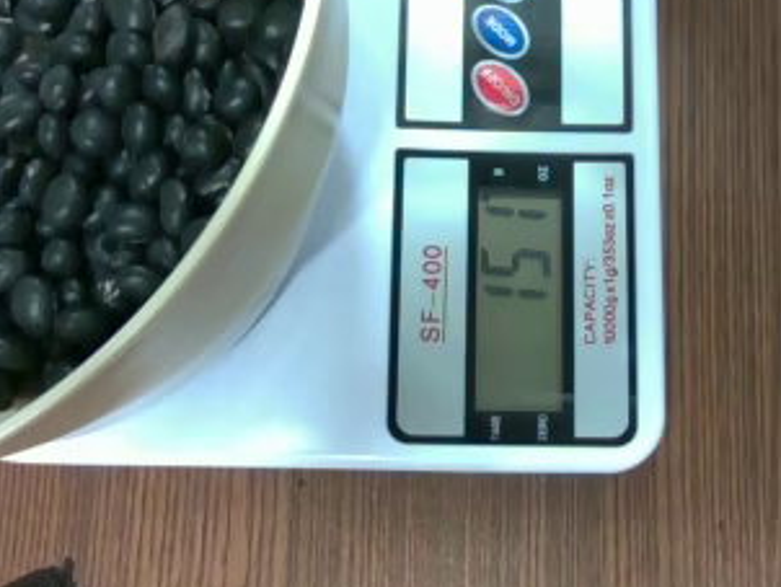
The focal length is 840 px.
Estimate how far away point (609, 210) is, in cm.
19.6
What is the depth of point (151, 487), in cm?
21.3
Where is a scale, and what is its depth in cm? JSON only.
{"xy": [451, 350], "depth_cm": 19.0}
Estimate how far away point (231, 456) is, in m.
0.189
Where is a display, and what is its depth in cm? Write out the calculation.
Location: (521, 215)
Edges: (521, 190), (521, 412)
Apparent size = 412 - 190 = 222 px
Actual size ≈ 5.1 cm
Distance from the camera = focal length × actual size / apparent size = 840 × 5.1 / 222 = 19.3 cm
